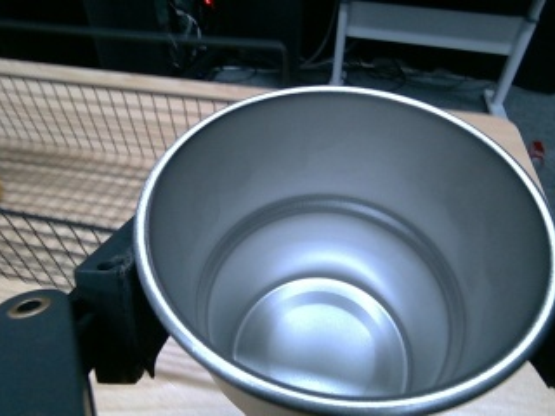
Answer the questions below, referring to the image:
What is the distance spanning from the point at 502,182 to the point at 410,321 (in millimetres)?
51

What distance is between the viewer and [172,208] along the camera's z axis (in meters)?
0.084

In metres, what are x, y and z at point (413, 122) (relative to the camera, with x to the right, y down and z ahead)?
(0.035, -0.022, 0.095)

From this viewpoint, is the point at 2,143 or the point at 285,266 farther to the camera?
the point at 2,143

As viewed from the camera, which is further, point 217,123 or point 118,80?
point 118,80

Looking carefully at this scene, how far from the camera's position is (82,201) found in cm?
31.7

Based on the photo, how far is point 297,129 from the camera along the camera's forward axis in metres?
0.101

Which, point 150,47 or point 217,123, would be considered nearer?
point 217,123

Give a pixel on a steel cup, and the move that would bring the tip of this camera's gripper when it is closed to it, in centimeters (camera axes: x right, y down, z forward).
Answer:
(347, 252), offset (0.9, 0.8, 1.5)

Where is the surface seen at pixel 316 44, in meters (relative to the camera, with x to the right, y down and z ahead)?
(0.194, -0.805, 1.837)

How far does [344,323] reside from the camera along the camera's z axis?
12.2 centimetres

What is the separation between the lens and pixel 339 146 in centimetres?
10.7

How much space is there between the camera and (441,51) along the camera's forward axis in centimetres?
187.2

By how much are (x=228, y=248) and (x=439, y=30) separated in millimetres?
1716

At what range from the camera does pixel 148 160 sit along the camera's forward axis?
35.6cm

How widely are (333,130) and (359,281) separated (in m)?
0.054

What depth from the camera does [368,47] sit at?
1998 millimetres
